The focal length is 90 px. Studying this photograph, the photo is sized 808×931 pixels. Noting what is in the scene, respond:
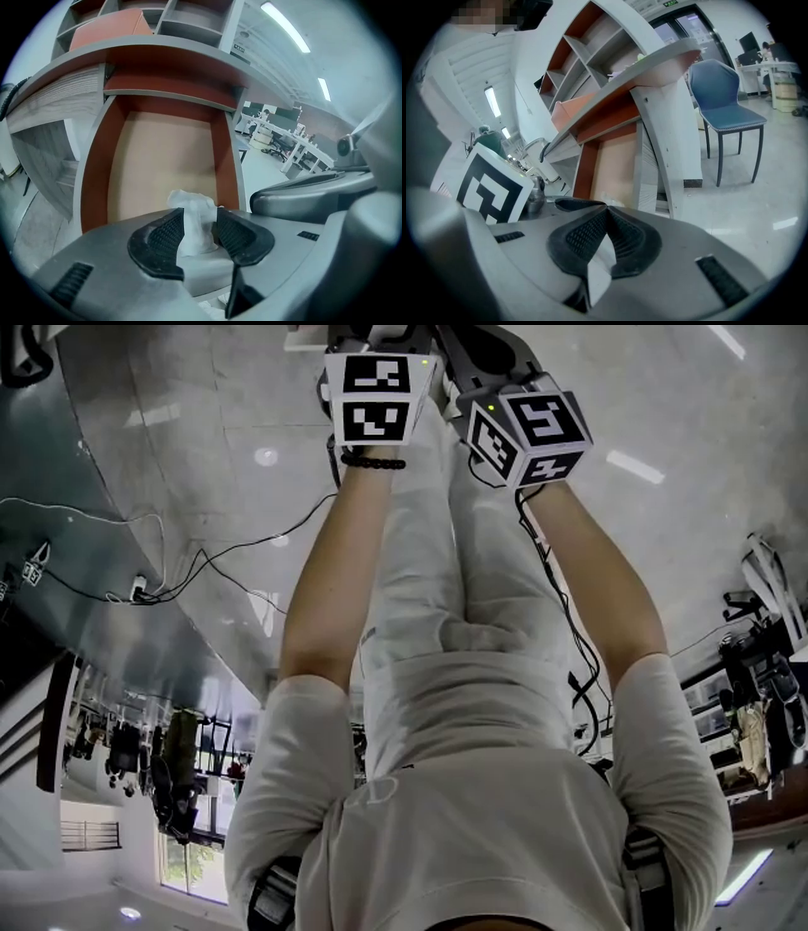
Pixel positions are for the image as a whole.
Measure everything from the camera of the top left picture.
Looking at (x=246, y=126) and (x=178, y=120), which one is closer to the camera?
(x=178, y=120)

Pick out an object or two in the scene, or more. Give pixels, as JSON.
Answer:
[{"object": "open red-brown drawer", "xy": [95, 170]}]

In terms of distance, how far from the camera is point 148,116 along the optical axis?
0.519 feet

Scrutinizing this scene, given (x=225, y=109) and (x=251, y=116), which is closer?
(x=225, y=109)

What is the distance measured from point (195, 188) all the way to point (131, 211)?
101 mm

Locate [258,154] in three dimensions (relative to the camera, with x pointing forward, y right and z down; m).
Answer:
(2.053, 1.437, -0.145)

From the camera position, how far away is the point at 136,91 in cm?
9.4

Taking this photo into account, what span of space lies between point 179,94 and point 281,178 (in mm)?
2027

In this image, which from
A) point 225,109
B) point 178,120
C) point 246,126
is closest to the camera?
point 225,109

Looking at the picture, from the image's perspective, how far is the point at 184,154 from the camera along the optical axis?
0.157 metres

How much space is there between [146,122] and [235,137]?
15.7 centimetres

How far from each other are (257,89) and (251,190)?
1240 mm

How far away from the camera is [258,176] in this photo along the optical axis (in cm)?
135.9

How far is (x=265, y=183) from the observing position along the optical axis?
4.029 feet

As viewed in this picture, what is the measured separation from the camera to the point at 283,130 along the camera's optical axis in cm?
148.0

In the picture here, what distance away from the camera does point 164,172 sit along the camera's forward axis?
0.451 ft

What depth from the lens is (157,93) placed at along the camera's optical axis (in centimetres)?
10.4

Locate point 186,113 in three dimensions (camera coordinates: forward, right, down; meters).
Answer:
(0.172, -0.025, -0.093)
